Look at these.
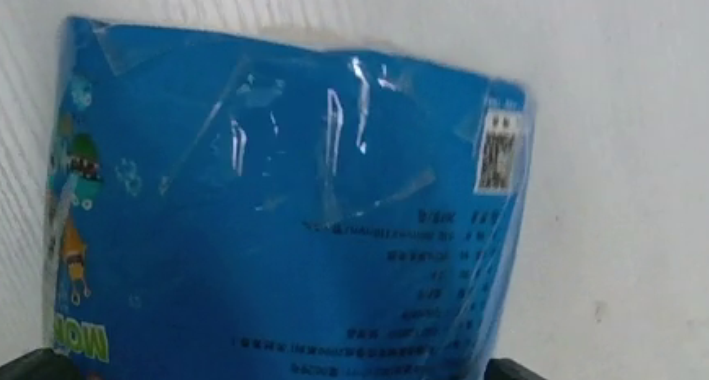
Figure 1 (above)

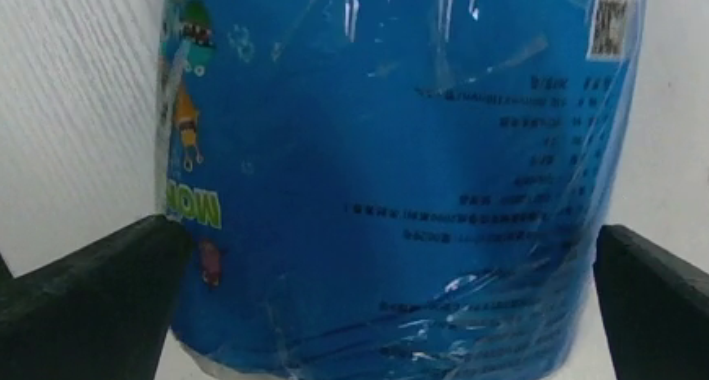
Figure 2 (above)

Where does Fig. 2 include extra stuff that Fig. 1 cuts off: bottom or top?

bottom

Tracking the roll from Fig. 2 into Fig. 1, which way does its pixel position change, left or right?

left

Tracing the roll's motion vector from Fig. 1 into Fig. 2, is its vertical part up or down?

up

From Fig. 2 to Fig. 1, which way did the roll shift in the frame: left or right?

left

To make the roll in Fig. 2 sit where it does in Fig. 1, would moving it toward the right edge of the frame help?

no

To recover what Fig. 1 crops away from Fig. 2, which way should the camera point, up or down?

down

